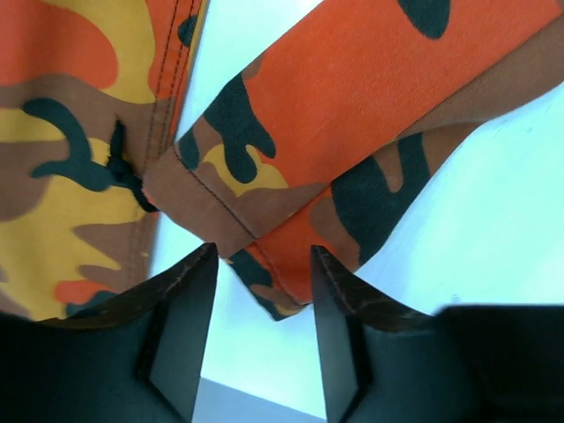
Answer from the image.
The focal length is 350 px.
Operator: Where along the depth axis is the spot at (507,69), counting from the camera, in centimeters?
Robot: 11 cm or so.
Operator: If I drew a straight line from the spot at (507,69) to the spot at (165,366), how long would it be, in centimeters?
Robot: They're about 13 cm apart.
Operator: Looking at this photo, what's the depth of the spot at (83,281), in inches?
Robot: Close to 9 in.
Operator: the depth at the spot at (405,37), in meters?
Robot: Depth: 0.11 m.
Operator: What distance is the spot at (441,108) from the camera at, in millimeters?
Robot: Looks like 119 mm.
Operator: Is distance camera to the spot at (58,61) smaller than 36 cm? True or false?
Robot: True
